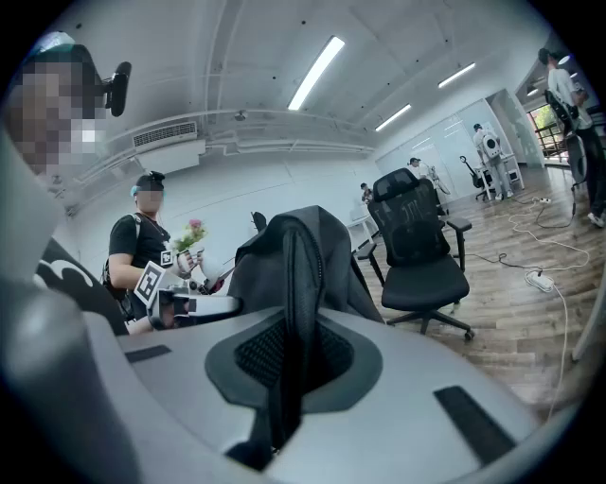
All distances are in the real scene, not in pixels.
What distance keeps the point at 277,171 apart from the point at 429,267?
3023 millimetres

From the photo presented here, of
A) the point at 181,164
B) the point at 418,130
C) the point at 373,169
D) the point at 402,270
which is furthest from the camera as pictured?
the point at 373,169

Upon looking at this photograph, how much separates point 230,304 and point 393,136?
6.109 meters

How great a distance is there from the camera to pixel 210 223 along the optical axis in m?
2.088

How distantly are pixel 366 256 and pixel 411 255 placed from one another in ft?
1.487

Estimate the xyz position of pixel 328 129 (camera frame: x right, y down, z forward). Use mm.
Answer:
(703, -3063, 3422)

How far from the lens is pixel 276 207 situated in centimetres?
271.0

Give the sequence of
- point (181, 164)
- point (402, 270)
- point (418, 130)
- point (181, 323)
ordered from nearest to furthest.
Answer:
point (181, 323) → point (402, 270) → point (181, 164) → point (418, 130)

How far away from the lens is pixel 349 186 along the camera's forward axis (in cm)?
398.3

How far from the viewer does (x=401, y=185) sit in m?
0.925

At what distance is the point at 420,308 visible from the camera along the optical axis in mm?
613

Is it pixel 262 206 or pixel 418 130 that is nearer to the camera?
pixel 262 206

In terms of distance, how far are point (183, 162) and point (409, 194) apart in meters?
2.907

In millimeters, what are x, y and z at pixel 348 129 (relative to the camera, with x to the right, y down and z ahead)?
(1458, -3441, 3807)

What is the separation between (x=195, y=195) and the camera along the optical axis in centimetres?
202.4

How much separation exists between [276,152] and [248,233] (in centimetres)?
199.4

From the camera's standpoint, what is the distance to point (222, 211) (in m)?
2.219

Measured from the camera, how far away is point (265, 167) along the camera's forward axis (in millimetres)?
2766

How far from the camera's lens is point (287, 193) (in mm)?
2901

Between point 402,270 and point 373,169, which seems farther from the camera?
point 373,169

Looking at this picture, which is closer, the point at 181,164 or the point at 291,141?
the point at 181,164

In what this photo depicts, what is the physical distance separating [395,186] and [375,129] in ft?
12.906

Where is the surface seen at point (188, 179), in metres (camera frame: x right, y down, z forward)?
(-1.964, -1.018, 1.985)
